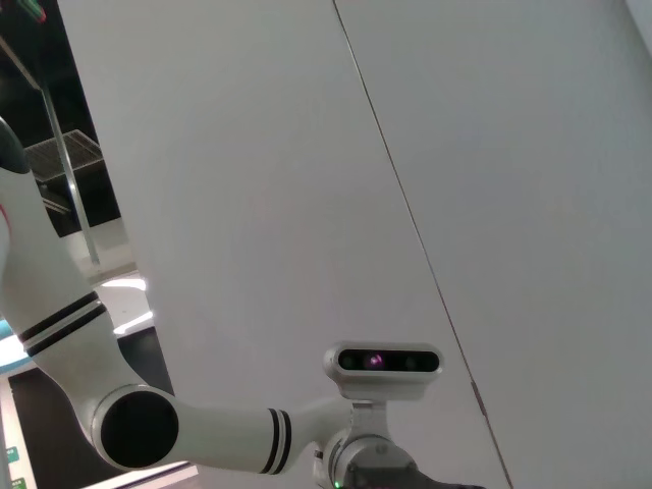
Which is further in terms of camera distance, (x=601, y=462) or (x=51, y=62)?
(x=51, y=62)

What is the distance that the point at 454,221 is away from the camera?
81.6cm

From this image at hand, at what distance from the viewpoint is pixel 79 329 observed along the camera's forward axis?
50.9 cm

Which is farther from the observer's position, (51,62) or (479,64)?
(51,62)

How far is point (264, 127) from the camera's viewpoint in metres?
0.856

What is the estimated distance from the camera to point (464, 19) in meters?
0.818

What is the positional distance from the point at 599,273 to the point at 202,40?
0.622 meters

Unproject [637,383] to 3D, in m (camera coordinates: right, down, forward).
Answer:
(0.379, 0.172, 0.776)

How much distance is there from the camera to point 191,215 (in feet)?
2.852

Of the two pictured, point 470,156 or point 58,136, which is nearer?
point 470,156

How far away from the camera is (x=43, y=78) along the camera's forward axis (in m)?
4.032

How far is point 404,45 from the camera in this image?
2.715 feet

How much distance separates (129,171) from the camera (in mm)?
890

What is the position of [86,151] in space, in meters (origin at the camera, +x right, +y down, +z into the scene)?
(-1.905, -0.731, 4.801)

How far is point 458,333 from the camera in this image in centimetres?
80.8

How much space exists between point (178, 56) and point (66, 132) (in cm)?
408.3

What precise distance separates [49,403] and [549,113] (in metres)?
4.413

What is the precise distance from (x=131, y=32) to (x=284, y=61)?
234 millimetres

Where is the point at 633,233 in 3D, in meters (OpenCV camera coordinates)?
(0.380, -0.015, 0.787)

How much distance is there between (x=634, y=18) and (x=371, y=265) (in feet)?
1.495

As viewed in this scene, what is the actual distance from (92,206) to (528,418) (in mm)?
5399
